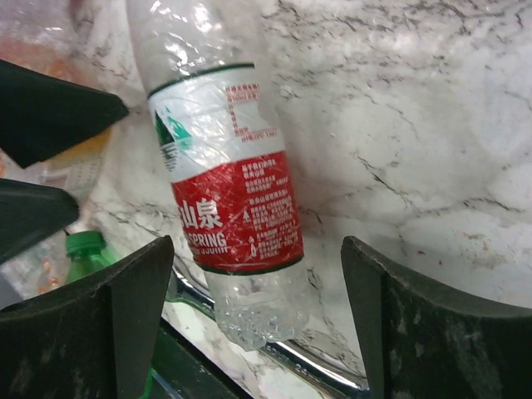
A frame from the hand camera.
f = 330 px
<question>camera frame (x right, y down, z forward): where is the label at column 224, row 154 relative to the fingertip point, in centimeters?</question>
<answer>(-1.1, -3.8, -2.4)</answer>
<question>From the spot where the gripper fingertips meet, where is the bottle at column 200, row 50? I want three numbers in centimeters, along the camera axes x right, y down, z forward.</question>
<answer>(-2.0, -7.8, -2.5)</answer>
